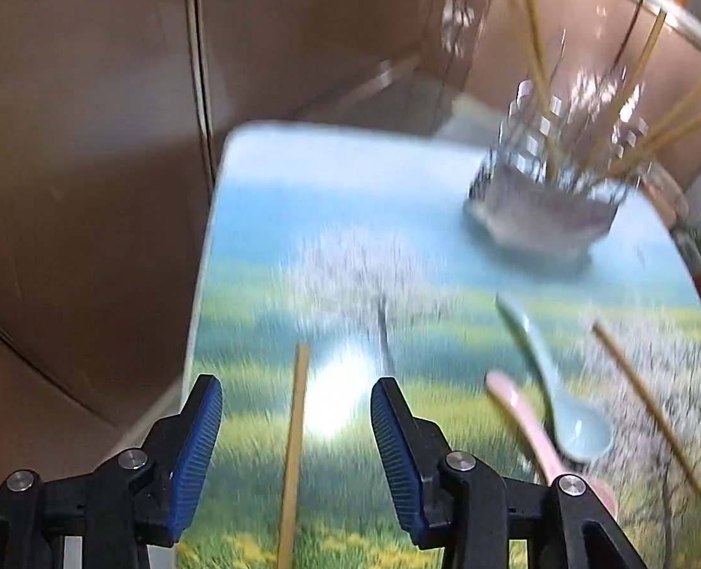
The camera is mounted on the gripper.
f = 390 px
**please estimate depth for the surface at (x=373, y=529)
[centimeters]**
19.7 cm

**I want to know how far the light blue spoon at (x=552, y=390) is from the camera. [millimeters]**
265 mm

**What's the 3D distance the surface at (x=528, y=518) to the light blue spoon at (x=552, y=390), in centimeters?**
23.1 cm

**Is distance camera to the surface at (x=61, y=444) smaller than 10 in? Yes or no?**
No

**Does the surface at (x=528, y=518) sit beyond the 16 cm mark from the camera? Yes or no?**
No

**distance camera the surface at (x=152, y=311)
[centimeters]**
41.1 cm

